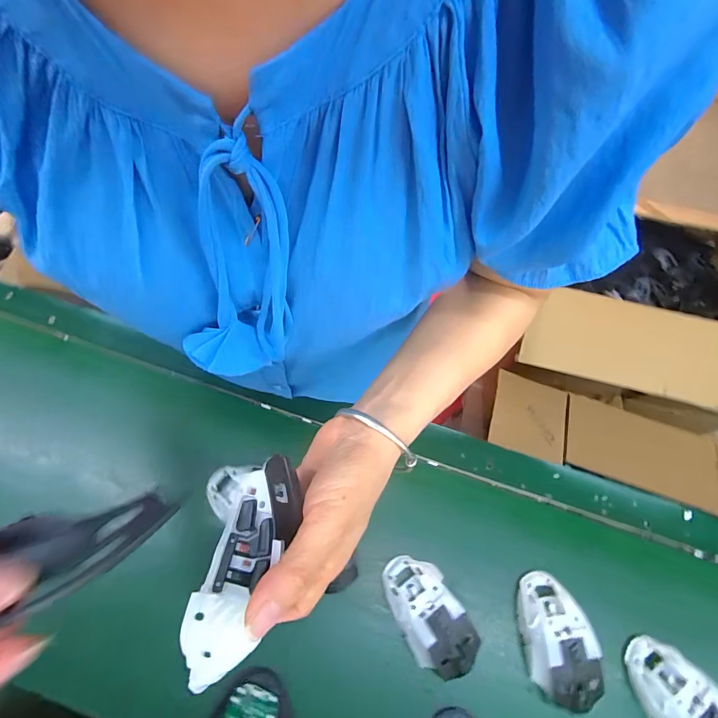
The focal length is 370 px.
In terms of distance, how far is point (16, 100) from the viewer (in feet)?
0.444

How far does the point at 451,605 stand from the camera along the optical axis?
1.230 feet

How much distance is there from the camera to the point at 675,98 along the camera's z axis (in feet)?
0.427

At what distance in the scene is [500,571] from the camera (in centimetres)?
44.2

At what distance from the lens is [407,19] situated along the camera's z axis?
0.413 ft

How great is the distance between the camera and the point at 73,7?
121mm

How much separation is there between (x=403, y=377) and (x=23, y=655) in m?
0.220

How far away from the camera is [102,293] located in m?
0.204

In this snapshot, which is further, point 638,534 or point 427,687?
point 638,534

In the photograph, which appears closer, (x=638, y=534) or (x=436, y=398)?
(x=436, y=398)

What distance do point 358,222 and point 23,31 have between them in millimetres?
132

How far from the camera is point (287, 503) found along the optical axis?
21.4 centimetres

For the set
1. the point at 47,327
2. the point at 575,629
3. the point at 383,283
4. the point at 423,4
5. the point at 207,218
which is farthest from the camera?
the point at 47,327

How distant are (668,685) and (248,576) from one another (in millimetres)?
453

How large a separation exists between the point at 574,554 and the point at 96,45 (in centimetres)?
59.5

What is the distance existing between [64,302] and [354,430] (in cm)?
55.7

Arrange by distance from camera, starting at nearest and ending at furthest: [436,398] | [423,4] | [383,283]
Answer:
[423,4], [383,283], [436,398]

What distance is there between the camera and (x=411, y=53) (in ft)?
0.432

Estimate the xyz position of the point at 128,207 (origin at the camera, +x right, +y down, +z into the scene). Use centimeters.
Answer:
(-10.2, -6.7, 16.4)

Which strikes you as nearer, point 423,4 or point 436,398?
point 423,4

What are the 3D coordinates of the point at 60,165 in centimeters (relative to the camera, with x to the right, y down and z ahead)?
(-12.1, -7.9, 15.1)

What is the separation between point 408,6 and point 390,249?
0.091 m

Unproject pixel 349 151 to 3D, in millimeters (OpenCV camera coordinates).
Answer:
(-4, -87, 156)
